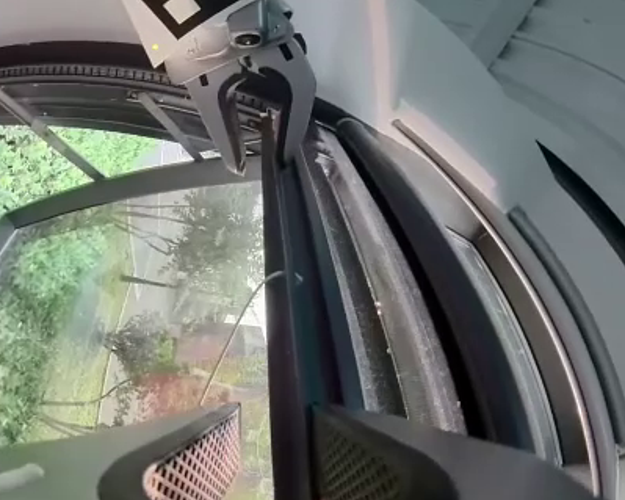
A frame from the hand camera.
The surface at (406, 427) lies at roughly 0.07 m from the camera.
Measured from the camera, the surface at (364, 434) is 0.07 m away.
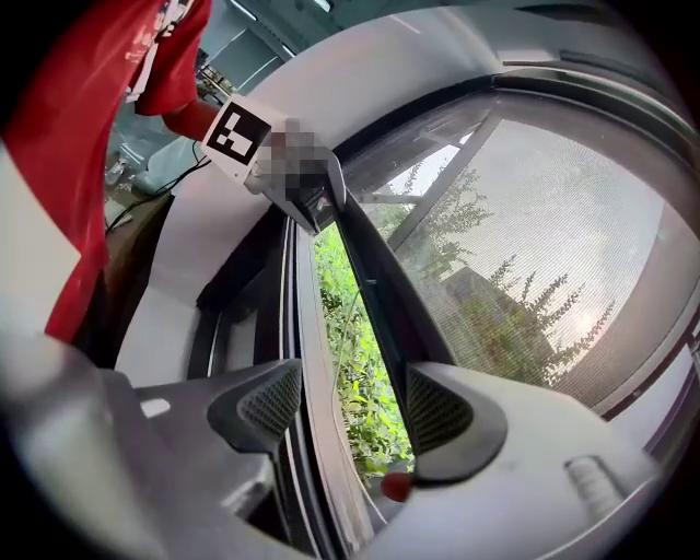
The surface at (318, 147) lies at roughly 0.17 m from the camera.
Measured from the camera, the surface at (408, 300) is 0.12 m away.
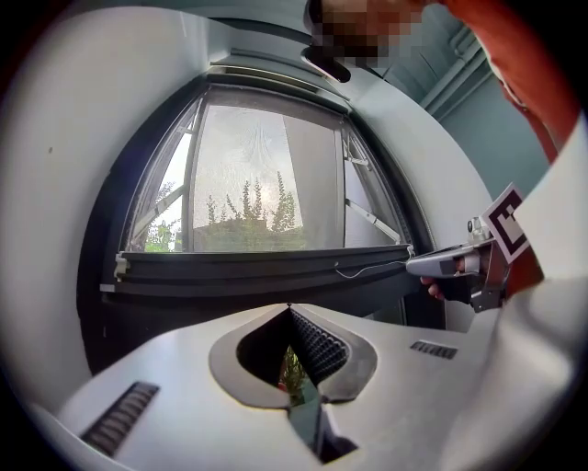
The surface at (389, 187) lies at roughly 0.41 m from the camera.
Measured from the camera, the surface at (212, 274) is 0.16 m away.
